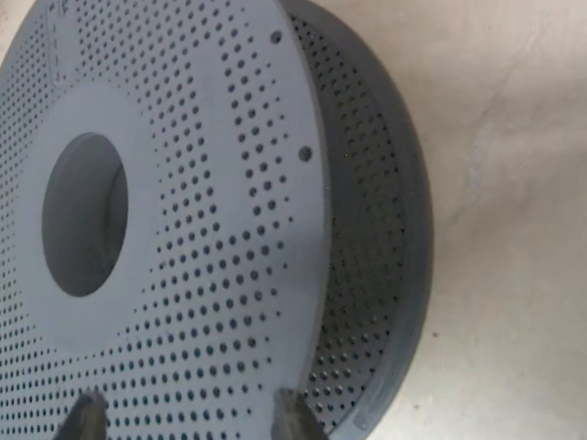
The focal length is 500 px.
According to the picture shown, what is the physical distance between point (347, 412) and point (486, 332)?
0.165 ft

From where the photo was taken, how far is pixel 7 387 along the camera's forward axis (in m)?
0.188

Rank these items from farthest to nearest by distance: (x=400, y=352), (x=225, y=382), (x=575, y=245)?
(x=400, y=352) > (x=575, y=245) > (x=225, y=382)

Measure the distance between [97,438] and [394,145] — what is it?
0.412 feet

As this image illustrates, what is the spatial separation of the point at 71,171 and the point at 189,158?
8.0cm

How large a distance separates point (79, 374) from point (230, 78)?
10.4 centimetres

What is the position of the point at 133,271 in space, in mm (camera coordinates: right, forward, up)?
(-50, 152, -15)

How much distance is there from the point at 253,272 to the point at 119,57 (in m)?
0.087

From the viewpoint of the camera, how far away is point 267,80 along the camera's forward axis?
12.6 centimetres

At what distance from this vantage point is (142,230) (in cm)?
15.0

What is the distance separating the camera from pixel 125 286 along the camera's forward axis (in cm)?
15.3

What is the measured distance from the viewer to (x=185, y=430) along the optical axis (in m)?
0.136

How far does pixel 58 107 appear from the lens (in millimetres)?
181

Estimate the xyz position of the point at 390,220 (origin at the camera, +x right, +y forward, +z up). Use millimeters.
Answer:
(30, 178, 1)

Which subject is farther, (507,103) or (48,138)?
(48,138)

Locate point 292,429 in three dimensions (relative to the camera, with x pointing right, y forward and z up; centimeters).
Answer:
(-0.1, 9.0, -3.1)

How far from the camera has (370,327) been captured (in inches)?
7.06

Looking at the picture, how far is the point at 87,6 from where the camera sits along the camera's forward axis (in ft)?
0.570

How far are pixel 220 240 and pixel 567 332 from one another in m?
0.093

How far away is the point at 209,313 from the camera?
133 millimetres

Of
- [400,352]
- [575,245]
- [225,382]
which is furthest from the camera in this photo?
[400,352]

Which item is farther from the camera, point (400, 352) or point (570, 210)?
point (400, 352)

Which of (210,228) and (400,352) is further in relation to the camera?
(400,352)
